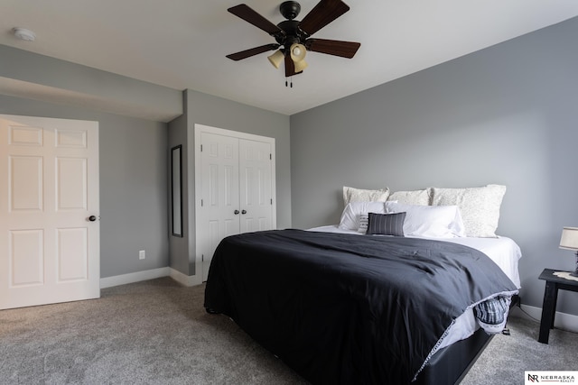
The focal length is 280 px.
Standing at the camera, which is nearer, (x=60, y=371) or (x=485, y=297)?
(x=485, y=297)

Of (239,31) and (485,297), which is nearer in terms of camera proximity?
(485,297)

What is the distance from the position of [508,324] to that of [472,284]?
151cm

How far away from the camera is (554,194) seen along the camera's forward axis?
2391 millimetres

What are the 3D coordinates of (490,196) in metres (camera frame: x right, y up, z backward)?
(1.87, -0.03, -2.57)

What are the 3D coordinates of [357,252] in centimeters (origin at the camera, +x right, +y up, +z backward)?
(44, -39, -179)

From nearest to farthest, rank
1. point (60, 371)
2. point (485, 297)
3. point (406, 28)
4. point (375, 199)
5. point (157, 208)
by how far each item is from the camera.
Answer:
point (485, 297) → point (60, 371) → point (406, 28) → point (375, 199) → point (157, 208)

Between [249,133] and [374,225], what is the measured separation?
248 cm

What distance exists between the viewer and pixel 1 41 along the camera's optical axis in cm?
255

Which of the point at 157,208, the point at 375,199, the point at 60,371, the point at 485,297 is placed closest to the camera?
the point at 485,297

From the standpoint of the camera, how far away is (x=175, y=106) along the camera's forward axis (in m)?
3.67

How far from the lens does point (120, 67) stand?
10.0ft

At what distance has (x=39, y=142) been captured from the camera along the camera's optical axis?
3.00 m

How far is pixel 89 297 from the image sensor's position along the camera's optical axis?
3.13 m

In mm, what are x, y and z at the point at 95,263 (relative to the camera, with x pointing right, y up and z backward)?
(-2225, -819, -3188)

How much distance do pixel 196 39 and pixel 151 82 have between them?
1264 millimetres

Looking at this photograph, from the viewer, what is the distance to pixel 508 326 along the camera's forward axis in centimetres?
238

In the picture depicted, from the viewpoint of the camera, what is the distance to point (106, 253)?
11.8ft

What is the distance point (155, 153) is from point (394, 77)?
3390mm

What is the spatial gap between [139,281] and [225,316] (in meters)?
1.84

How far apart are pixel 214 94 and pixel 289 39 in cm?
206

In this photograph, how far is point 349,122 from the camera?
3.97m
